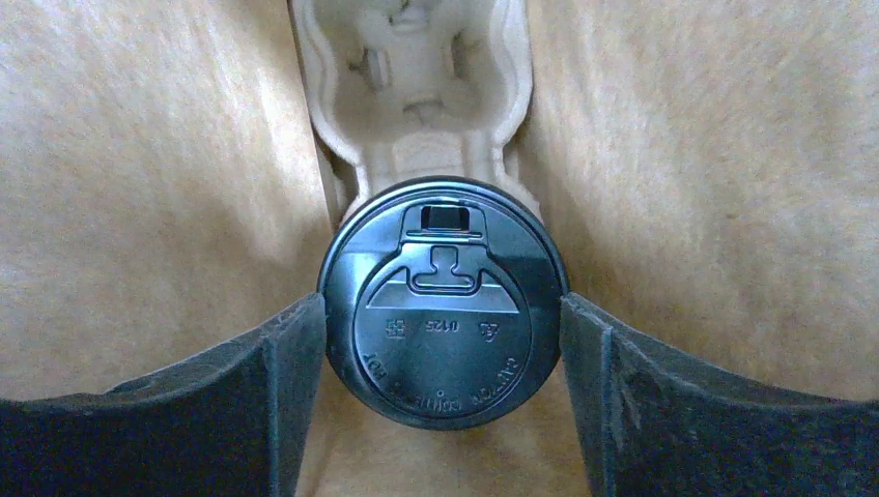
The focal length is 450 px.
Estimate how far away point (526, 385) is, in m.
0.151
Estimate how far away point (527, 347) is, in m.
0.147
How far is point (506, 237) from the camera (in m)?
0.145
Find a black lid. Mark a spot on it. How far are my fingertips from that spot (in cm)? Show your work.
Where the fingertips would meet: at (443, 301), depth ≈ 15.0 cm
Black lid: at (444, 280), depth ≈ 14.5 cm
Forward = object depth - fingertip depth = 14.5 - 15.0 = -0.5 cm
Right of the fingertips ≈ 0.0 cm
Down from the fingertips ≈ -0.7 cm
Distance = √(forward² + right² + down²) = √((-0.5)² + 0.0² + (-0.7)²) = 0.9 cm
